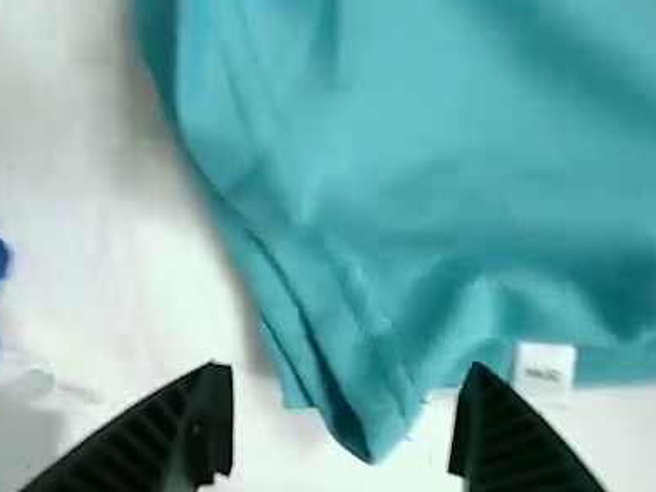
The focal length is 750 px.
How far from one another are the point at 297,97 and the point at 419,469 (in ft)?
0.38

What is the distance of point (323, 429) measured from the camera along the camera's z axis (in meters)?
0.22

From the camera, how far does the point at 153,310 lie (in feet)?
0.68

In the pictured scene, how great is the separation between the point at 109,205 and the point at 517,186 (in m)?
0.11

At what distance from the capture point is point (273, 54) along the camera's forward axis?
18.6 cm

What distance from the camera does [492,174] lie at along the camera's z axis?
0.20 m

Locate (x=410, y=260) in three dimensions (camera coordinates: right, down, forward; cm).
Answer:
(2.2, 0.4, 20.6)

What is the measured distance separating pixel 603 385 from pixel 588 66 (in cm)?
9.0

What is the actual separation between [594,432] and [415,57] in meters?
0.12

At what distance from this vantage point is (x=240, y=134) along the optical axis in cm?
19.2

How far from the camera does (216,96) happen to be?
189 millimetres

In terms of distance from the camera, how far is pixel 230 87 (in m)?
0.19

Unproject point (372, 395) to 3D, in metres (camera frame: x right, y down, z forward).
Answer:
(0.013, 0.042, 0.214)

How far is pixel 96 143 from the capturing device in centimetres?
19.1

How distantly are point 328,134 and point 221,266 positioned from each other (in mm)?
46

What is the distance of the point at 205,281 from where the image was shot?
20.5 cm

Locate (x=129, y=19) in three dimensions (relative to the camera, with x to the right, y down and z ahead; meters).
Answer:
(-0.048, -0.054, 0.181)
